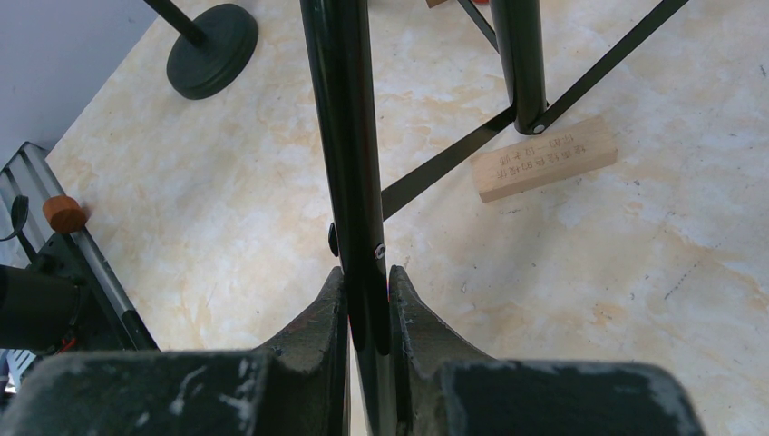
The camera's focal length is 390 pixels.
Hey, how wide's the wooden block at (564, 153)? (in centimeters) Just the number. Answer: 2.6
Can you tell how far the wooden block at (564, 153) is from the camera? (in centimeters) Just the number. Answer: 21.4
